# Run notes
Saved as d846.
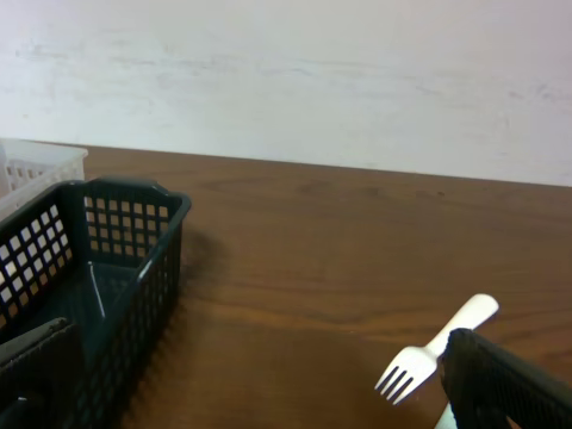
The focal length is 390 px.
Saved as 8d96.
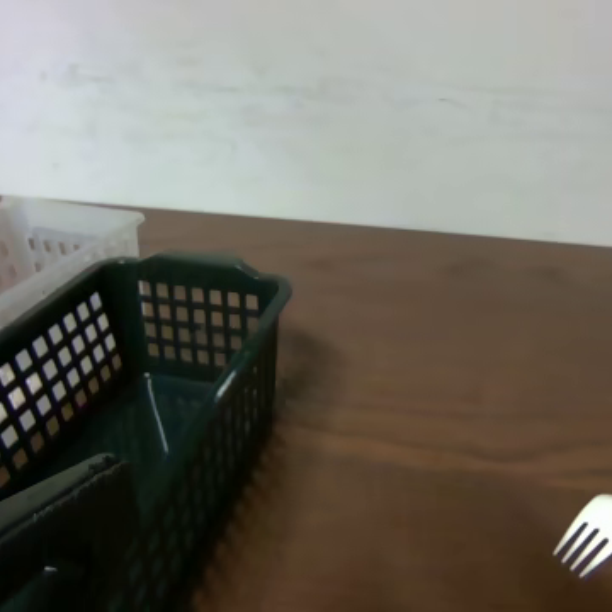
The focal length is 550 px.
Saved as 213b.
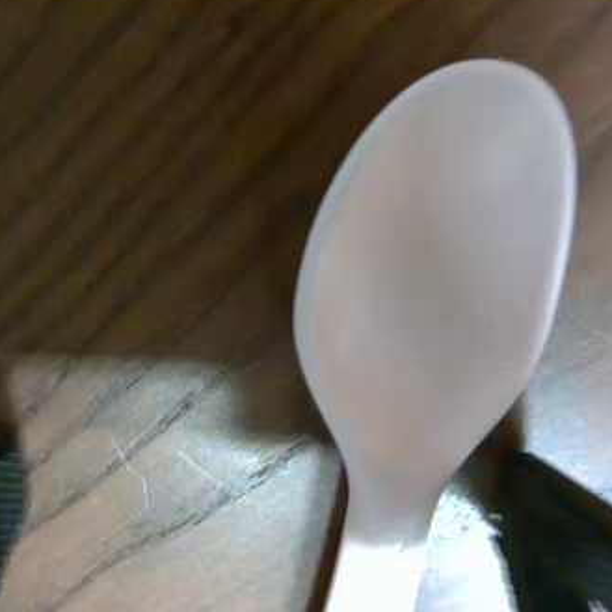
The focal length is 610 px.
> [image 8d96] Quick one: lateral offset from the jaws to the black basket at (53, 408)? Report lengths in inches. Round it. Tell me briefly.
Estimate: 7 inches left.
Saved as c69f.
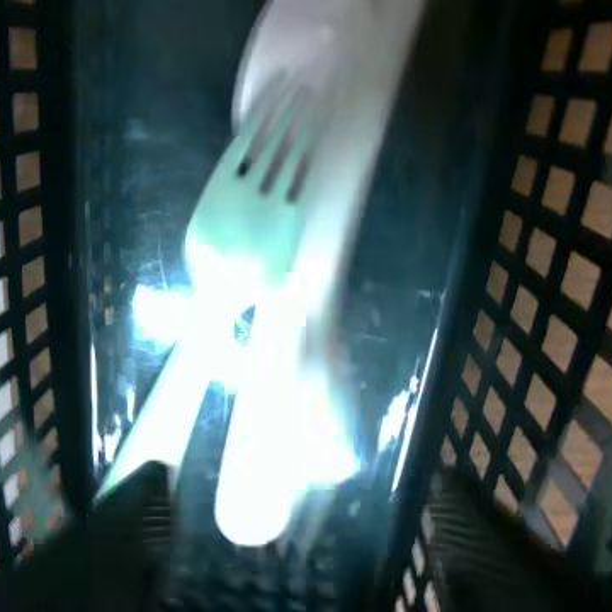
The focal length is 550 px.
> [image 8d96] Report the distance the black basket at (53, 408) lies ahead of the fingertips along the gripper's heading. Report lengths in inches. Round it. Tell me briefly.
7 inches more.
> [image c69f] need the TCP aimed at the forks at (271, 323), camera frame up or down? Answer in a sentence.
Move the hand up.
